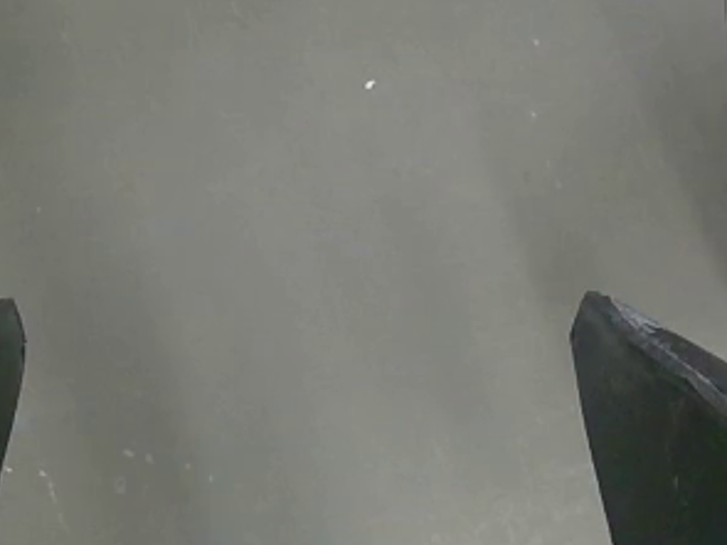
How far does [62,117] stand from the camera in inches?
13.73

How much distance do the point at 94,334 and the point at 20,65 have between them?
10.7 centimetres

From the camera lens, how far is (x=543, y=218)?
1.138 ft

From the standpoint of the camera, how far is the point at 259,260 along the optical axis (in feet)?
1.124

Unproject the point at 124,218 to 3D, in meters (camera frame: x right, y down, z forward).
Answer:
(-0.087, -0.020, 0.344)

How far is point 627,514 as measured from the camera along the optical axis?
130mm

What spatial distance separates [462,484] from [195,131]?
0.510 ft

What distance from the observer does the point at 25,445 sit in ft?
1.089

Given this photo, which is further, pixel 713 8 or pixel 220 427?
pixel 713 8

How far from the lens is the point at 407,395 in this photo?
1.106 feet

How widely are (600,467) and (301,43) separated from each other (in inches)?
9.71

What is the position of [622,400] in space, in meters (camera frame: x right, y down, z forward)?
(0.034, 0.017, 0.131)

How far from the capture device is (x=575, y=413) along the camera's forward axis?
33.7 centimetres

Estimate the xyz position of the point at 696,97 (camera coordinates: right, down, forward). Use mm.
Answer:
(120, -64, 354)

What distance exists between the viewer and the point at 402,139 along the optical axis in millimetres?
350

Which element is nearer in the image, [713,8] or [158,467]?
[158,467]

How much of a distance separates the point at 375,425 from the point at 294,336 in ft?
0.135

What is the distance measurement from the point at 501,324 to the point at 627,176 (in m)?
0.070

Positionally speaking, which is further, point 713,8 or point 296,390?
point 713,8

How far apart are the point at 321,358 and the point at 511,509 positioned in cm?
8.0

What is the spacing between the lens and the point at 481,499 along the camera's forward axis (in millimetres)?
333
